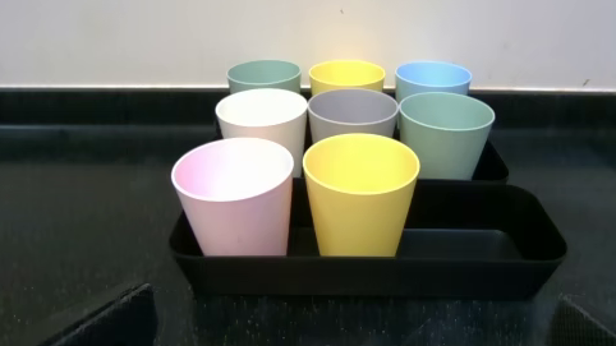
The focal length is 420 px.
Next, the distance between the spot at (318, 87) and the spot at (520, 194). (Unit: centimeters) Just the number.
20.4

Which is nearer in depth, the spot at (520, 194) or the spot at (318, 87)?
spot at (520, 194)

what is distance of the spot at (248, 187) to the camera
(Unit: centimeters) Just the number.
30.3

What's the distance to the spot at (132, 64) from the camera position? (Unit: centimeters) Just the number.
49.7

